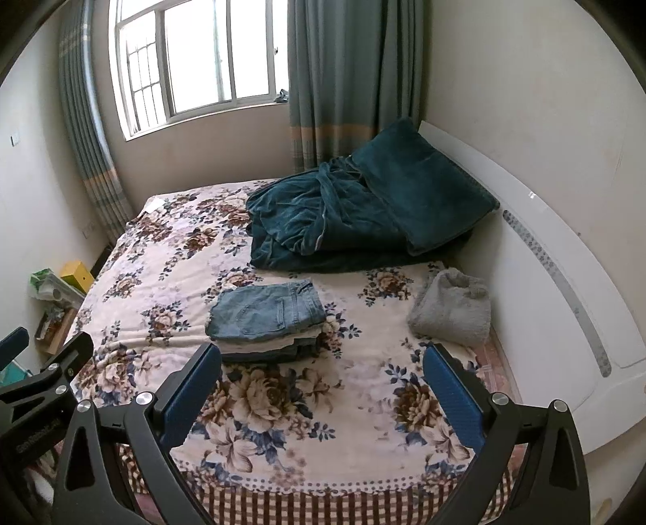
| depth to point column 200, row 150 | 1.484 m |
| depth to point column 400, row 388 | 0.631 m |
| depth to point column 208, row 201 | 1.345 m |
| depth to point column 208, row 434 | 0.525 m |
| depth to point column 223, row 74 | 1.237 m |
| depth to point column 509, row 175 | 0.684 m |
